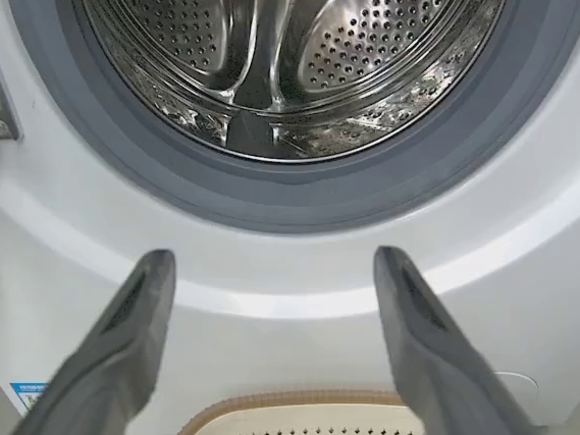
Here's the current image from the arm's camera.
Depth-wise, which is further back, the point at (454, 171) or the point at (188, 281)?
point at (188, 281)
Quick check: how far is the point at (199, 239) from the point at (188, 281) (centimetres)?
4.8
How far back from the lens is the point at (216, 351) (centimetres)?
46.1
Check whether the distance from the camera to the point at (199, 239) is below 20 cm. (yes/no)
No.
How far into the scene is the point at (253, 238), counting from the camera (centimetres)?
40.5
